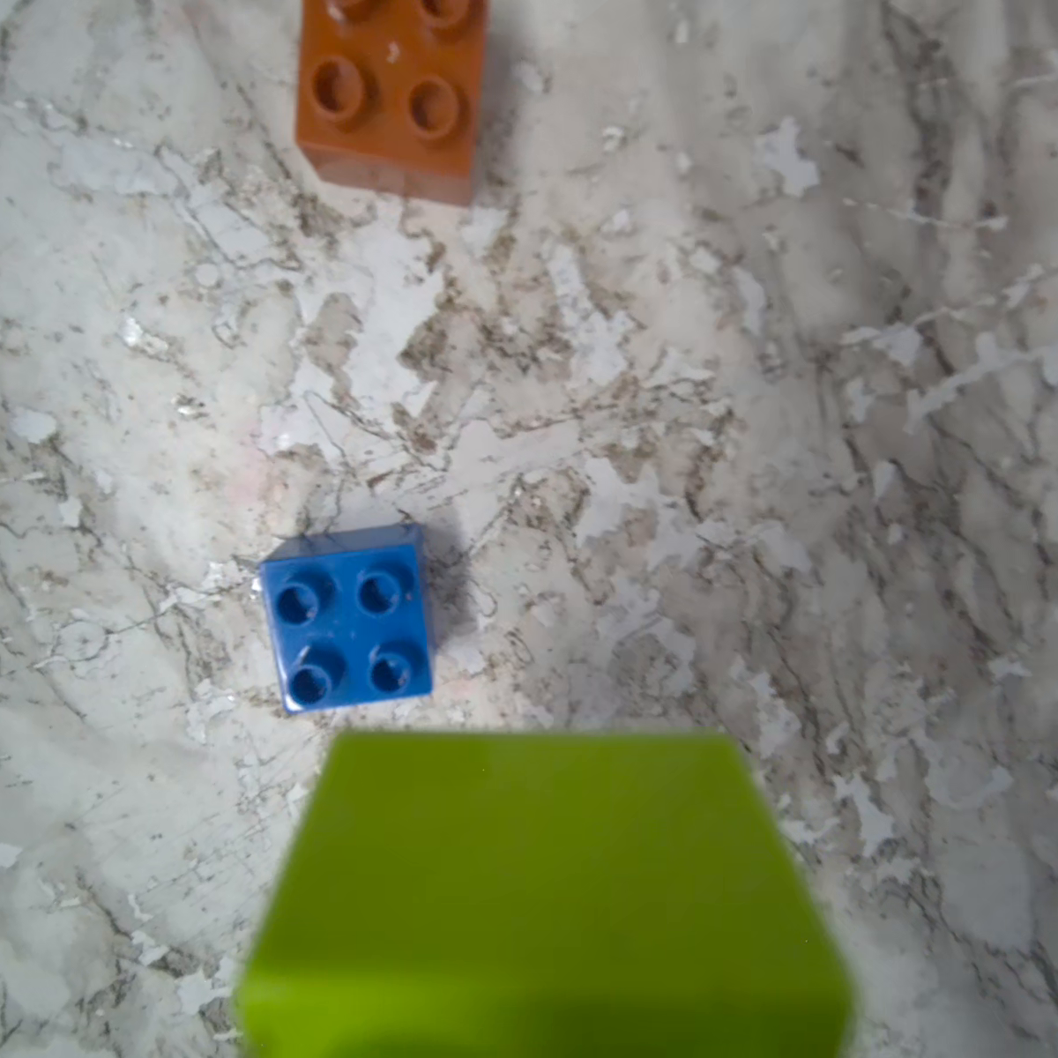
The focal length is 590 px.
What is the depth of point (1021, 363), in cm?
14.2
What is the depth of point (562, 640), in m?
0.148
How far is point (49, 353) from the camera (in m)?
0.126
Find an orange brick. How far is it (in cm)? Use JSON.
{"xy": [395, 93], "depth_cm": 10.4}
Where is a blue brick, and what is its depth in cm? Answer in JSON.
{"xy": [346, 616], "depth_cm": 12.1}
